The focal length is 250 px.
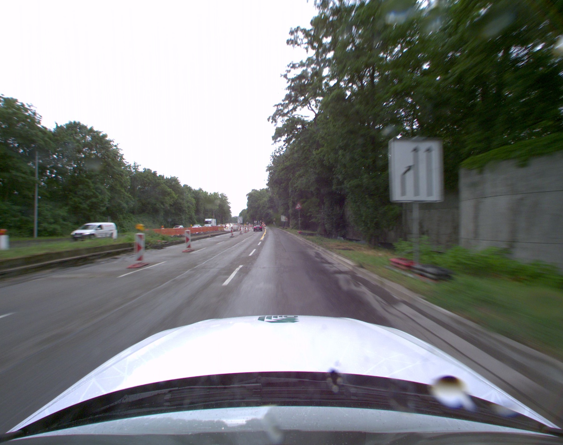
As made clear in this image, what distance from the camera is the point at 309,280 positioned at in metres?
6.69

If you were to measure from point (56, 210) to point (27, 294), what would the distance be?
32878 mm

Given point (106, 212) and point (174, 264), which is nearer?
point (174, 264)

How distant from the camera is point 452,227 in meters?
14.5

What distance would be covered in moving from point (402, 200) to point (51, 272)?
11919 millimetres

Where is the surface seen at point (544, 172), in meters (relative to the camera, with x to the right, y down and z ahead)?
(7.80, -1.47, 7.52)

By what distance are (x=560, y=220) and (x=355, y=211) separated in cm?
831

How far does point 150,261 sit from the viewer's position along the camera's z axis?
10.4m

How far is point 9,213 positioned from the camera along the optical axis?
978 inches

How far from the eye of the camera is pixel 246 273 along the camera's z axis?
7593mm

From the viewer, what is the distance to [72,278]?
23.7 ft

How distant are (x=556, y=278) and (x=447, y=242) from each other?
8769 mm

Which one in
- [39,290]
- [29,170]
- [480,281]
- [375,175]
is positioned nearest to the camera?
[480,281]

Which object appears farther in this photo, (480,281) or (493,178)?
(493,178)

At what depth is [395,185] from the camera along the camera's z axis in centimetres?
631

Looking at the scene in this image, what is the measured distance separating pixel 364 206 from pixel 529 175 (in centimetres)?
718

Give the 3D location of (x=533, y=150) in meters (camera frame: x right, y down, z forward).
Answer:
(7.62, -2.17, 7.66)

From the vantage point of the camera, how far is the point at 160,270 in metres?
9.42

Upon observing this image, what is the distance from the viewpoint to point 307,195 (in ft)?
124

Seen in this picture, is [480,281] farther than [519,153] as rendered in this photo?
No

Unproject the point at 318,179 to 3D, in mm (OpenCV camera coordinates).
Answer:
(3245, -3810, 21996)

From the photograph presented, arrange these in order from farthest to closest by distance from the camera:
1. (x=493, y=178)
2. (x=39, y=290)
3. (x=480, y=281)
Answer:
1. (x=493, y=178)
2. (x=39, y=290)
3. (x=480, y=281)

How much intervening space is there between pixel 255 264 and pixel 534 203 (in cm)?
908
